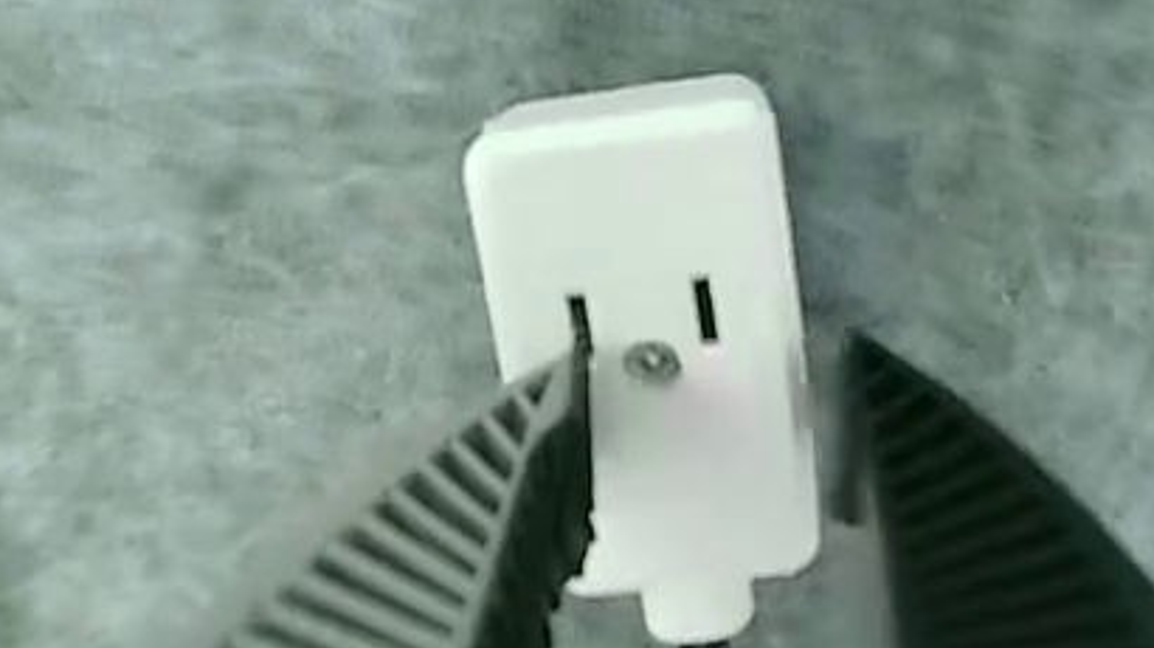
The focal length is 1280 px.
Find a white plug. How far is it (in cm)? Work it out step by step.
Pixel: (631, 215)
Opposite edges: (612, 90), (693, 642)
Span in the image = √((693 - 612)² + (642 - 90)²) = 558 px
Real span ≈ 5.4 cm
Distance from the camera = focal length · real span / span in the image = 1280 · 5.4 / 558 = 12.4 cm
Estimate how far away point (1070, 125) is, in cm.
13.9
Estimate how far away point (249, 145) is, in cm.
13.1
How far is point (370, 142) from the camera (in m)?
0.132
